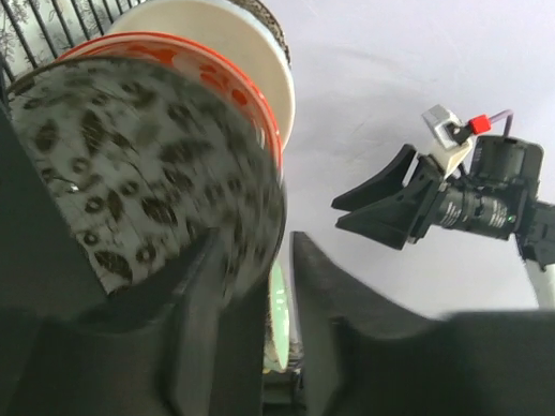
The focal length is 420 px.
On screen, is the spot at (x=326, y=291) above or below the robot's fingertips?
below
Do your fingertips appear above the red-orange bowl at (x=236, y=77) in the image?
no
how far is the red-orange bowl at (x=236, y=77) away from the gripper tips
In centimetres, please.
6.9 cm
